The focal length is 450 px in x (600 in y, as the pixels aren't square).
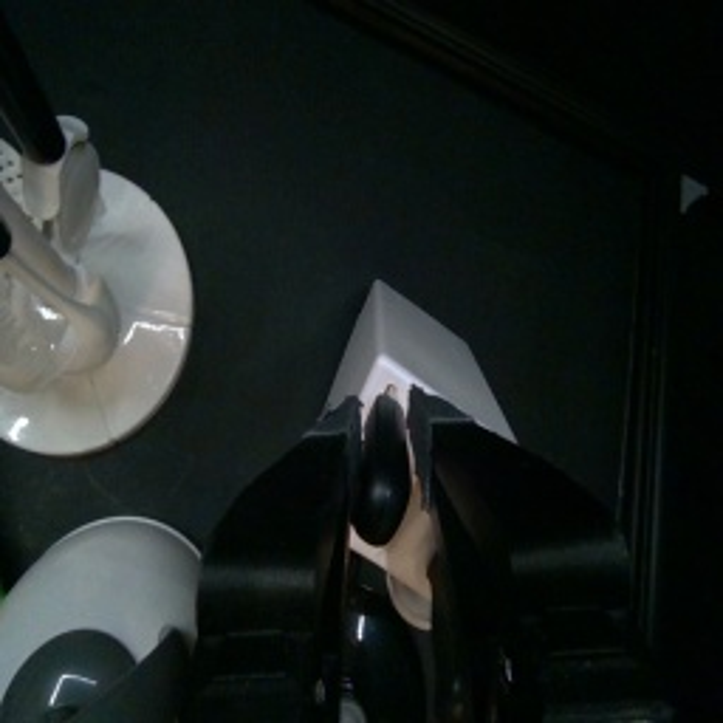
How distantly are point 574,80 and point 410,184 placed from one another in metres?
0.157

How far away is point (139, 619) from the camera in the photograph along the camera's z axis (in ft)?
0.662

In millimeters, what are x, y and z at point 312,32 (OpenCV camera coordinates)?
(-38, -191, 340)

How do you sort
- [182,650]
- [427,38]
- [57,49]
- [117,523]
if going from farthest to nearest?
[427,38] → [57,49] → [117,523] → [182,650]

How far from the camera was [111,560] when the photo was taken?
21.8 cm

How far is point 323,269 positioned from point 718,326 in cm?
33.3

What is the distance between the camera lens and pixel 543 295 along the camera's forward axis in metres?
0.349

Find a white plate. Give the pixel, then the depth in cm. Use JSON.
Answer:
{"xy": [151, 283], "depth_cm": 27.6}

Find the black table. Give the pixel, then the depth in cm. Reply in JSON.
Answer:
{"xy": [368, 170], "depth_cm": 33.3}

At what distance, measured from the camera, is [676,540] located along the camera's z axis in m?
0.333

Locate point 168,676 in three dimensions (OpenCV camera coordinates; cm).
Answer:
(-7.7, 9.4, 17.5)

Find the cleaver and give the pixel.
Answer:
[427, 368]

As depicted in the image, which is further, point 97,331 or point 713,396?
point 713,396

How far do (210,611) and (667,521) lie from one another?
37.3 cm

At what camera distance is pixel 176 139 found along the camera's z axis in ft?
1.000

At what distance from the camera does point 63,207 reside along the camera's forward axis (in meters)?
0.176

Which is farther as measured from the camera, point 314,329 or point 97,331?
point 314,329

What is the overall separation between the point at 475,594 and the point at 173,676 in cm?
13.6

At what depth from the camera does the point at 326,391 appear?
301 millimetres

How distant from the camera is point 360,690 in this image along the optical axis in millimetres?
263
